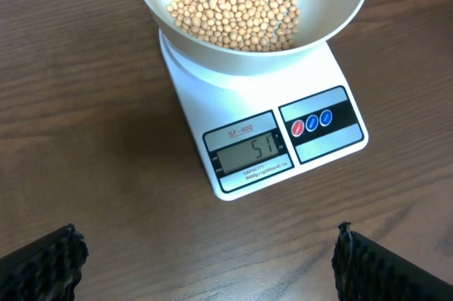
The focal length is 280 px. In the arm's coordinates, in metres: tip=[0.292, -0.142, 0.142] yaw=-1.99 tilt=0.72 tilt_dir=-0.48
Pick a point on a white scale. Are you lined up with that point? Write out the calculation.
White scale: at (275, 122)
Spot straight below the gripper: (201, 232)
Offset right in the image ≈ 0.065 m
Offset up in the image ≈ 0.096 m
Image right, in the arm's axes = (cos(yaw), sin(yaw)) = (cos(-1.99), sin(-1.99)) = (-0.407, -0.913)
Image up, in the arm's axes = (-sin(yaw), cos(yaw)) = (0.913, -0.407)
Move = offset right × image right + offset up × image up = 0.065 × (-0.407, -0.913) + 0.096 × (0.913, -0.407) = (0.061, -0.098) m
New position = tip + move = (0.292, -0.142) + (0.061, -0.098) = (0.353, -0.240) m
Distance to move = √(0.061² + (-0.098)²) = 0.115 m
Lined up (within 0.02 m)? 0.115 ≥ 0.02, so no
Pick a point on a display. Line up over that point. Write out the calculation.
Display: at (253, 150)
Spot straight below the gripper: (201, 232)
Offset right in the image ≈ 0.044 m
Offset up in the image ≈ 0.070 m
Image right, in the arm's axes = (cos(yaw), sin(yaw)) = (cos(-1.99), sin(-1.99)) = (-0.407, -0.913)
Image up, in the arm's axes = (-sin(yaw), cos(yaw)) = (0.913, -0.407)
Move = offset right × image right + offset up × image up = 0.044 × (-0.407, -0.913) + 0.070 × (0.913, -0.407) = (0.046, -0.069) m
New position = tip + move = (0.292, -0.142) + (0.046, -0.069) = (0.338, -0.211) m
Distance to move = √(0.046² + (-0.069)²) = 0.083 m
Lined up already (within 0.02 m)? 0.083 ≥ 0.02, so no
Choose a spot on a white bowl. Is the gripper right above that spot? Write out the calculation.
White bowl: at (329, 13)
Spot straight below the gripper: (201, 232)
Offset right in the image ≈ 0.096 m
Offset up in the image ≈ 0.168 m
Image right, in the arm's axes = (cos(yaw), sin(yaw)) = (cos(-1.99), sin(-1.99)) = (-0.407, -0.913)
Image up, in the arm's axes = (-sin(yaw), cos(yaw)) = (0.913, -0.407)
Move = offset right × image right + offset up × image up = 0.096 × (-0.407, -0.913) + 0.168 × (0.913, -0.407) = (0.114, -0.156) m
New position = tip + move = (0.292, -0.142) + (0.114, -0.156) = (0.406, -0.298) m
Distance to move = √(0.114² + (-0.156)²) = 0.193 m
Lined up (within 0.02 m)? 0.193 ≥ 0.02, so no
